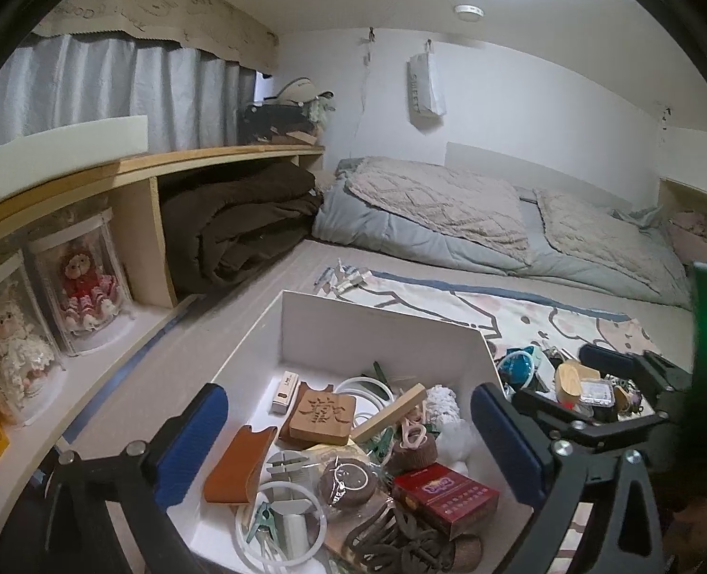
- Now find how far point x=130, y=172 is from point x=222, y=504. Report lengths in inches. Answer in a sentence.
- The estimated distance from point x=130, y=172 to point x=222, y=504 is 17.4 in.
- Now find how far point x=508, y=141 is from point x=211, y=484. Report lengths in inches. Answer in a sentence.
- The estimated distance from point x=508, y=141 to point x=211, y=484 is 58.6 in.
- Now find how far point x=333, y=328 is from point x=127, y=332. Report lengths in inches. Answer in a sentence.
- The estimated distance from point x=333, y=328 to point x=127, y=332 is 14.5 in.
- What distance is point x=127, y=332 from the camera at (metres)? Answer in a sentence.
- The depth of point x=127, y=332 is 0.390 m.
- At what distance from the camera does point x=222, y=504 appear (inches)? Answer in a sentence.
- The estimated depth of point x=222, y=504 from the camera is 7.0 in.
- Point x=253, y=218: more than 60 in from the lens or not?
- No
